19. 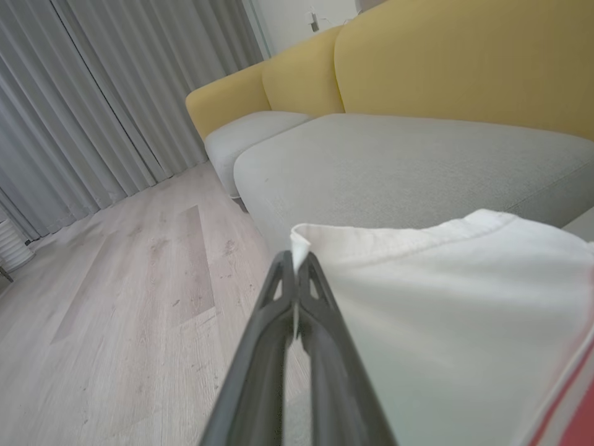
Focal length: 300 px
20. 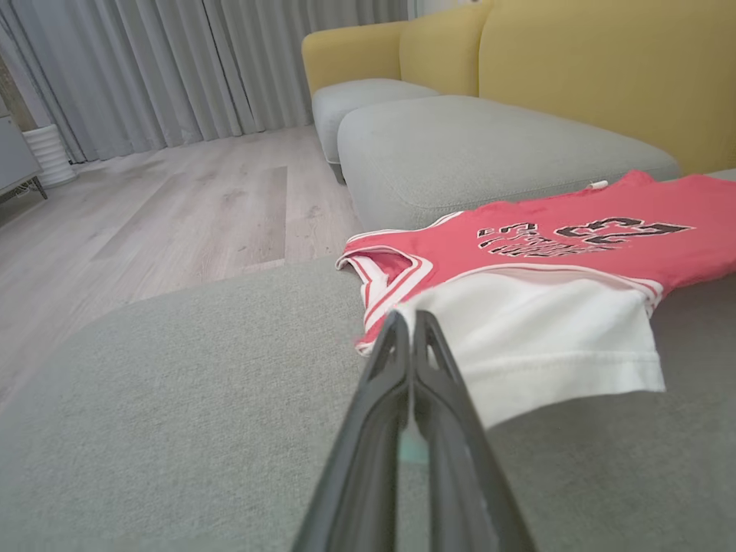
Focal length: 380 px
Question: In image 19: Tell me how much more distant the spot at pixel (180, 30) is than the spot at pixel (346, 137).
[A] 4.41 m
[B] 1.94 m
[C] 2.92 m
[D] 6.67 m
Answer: [B]

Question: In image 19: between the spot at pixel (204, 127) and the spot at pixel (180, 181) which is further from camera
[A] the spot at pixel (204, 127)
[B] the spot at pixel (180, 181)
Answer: [B]

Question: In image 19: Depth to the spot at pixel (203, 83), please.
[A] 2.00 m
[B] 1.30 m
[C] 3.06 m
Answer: [C]

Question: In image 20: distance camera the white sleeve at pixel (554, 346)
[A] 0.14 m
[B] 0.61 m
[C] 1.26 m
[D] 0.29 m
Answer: [A]

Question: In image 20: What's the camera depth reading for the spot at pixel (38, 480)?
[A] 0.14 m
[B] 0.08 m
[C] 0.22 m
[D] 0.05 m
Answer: [C]

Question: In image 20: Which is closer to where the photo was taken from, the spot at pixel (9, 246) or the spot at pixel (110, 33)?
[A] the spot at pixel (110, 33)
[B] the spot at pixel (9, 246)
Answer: [B]

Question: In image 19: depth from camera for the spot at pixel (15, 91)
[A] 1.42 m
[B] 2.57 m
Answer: [B]

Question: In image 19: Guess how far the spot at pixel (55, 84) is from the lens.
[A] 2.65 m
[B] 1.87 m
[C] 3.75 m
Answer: [A]

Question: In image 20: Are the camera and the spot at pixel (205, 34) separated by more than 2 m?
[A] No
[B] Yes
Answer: [B]

